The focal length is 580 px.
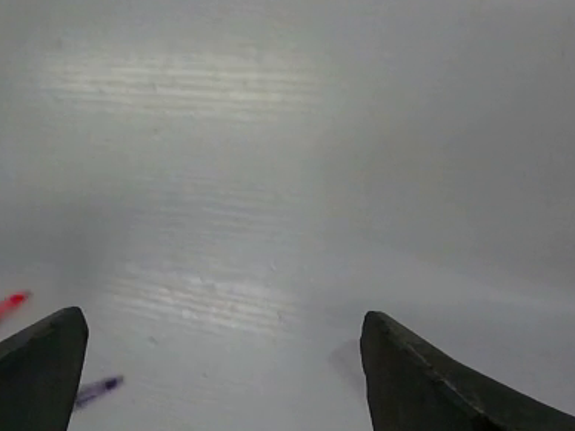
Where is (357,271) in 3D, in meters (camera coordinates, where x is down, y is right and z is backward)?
(0.026, 0.032, -0.273)

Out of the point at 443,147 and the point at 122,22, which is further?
the point at 122,22

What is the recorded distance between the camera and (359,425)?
0.917ft

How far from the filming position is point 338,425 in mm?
282

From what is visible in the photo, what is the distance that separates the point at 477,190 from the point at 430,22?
0.244 feet

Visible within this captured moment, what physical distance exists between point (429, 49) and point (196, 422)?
21.3 centimetres

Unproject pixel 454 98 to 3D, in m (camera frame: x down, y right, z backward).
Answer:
(-0.050, 0.071, -0.258)

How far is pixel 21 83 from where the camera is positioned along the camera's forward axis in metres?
0.300

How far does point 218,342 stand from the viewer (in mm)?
290

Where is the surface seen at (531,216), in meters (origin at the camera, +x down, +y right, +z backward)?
(0.001, 0.103, -0.256)

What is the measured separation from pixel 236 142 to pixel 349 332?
105 mm

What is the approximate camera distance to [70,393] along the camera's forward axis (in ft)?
0.439

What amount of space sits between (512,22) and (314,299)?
14.6 centimetres

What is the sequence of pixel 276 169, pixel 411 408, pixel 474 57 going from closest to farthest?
pixel 411 408, pixel 474 57, pixel 276 169

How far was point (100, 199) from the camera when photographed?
0.297 metres

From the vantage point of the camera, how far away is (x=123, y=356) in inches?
11.90

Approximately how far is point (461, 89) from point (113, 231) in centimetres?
18.0

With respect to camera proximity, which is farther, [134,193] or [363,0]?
[134,193]

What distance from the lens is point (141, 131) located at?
289mm

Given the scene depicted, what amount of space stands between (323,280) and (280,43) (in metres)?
0.111

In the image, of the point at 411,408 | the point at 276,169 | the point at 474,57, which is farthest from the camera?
the point at 276,169

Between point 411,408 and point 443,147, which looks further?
point 443,147

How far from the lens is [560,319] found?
0.257 metres
